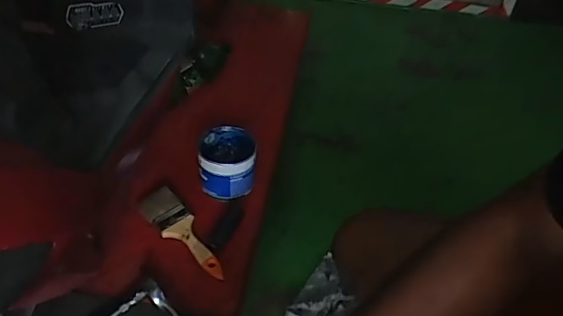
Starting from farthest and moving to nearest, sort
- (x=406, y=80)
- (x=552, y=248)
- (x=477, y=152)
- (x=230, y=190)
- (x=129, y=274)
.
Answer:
(x=477, y=152), (x=406, y=80), (x=230, y=190), (x=129, y=274), (x=552, y=248)

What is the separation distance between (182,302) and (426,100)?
122.7 centimetres

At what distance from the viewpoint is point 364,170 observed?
158.8 centimetres

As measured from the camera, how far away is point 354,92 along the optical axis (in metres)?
1.559

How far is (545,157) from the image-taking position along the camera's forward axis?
5.910 feet

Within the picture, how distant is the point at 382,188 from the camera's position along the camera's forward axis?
170.3 cm

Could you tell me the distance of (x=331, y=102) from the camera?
4.999 ft

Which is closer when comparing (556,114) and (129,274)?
(129,274)

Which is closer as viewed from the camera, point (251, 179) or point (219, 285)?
point (219, 285)

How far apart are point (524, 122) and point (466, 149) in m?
0.238

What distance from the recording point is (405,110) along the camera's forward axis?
1641mm

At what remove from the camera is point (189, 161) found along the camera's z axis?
921 mm

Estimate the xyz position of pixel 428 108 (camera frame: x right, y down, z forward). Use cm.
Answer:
(52.0, -17.5, 165.9)

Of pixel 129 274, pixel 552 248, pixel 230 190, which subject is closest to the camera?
pixel 552 248

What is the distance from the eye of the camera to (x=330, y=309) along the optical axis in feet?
2.716

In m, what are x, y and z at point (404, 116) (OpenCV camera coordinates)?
(0.431, -0.147, 1.648)

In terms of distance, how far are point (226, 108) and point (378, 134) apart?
2.369ft

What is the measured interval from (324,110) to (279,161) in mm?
386

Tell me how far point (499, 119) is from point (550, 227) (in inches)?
59.20

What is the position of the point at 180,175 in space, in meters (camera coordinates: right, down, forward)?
(-0.193, 0.033, 0.901)

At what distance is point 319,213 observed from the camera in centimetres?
140.8

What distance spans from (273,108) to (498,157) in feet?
3.552

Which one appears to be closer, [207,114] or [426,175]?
[207,114]
